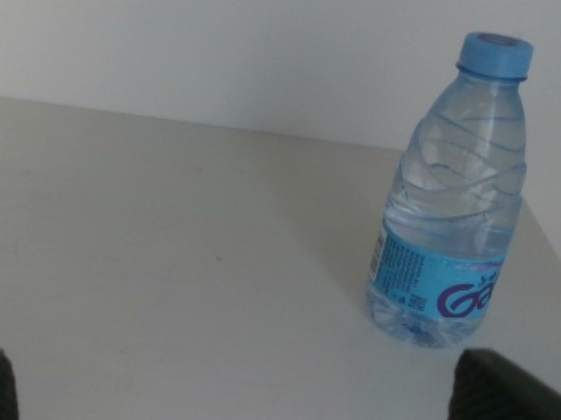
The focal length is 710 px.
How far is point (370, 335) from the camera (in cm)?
39.8
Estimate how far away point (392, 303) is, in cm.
38.1
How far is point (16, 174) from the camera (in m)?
0.53
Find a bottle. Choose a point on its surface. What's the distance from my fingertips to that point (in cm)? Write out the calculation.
Where the fingertips would meet: at (233, 401), depth ≈ 11.9 cm
Bottle: at (454, 204), depth ≈ 34.6 cm
Forward = object depth - fingertip depth = 34.6 - 11.9 = 22.7 cm
Right of the fingertips ≈ 12.1 cm
Down from the fingertips ≈ -3.4 cm
Straight-line distance = √(forward² + right² + down²) = √(22.7² + 12.1² + (-3.4)²) = 25.9 cm
